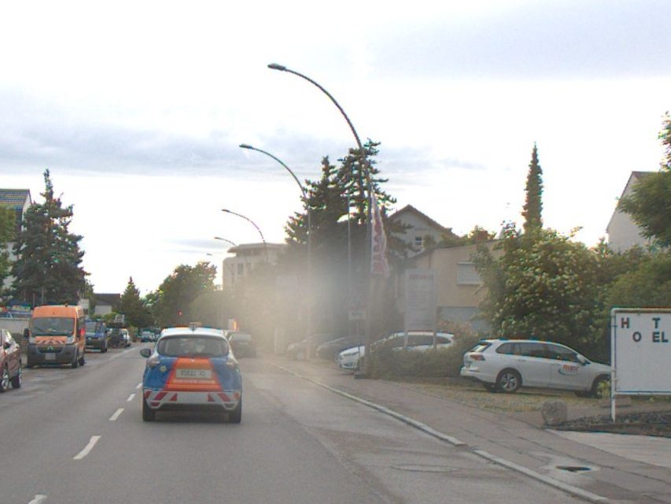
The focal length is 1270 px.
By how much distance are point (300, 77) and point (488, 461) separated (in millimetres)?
27983

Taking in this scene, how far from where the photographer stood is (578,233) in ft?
156

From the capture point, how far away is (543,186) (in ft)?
249

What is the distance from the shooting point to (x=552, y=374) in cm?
3560

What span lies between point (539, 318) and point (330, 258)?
3403 centimetres

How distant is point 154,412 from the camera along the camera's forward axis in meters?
20.7

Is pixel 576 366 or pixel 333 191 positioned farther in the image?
pixel 333 191

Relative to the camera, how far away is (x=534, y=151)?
248ft

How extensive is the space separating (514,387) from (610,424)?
1327 cm

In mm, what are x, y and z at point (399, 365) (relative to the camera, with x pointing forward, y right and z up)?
(41341, 2036, -3483)

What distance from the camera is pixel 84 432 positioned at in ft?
61.7

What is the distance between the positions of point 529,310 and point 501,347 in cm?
690

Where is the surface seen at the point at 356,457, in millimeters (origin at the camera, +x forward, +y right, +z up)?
(16057, 271, -2475)

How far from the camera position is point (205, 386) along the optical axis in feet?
67.6

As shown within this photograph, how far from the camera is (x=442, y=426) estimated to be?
2208cm

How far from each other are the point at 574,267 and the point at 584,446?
2416 centimetres

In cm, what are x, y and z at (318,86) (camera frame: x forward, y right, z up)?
(4352, -60, 533)

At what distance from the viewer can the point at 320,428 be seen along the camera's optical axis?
68.0 ft

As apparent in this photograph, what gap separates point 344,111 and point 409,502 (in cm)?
3193
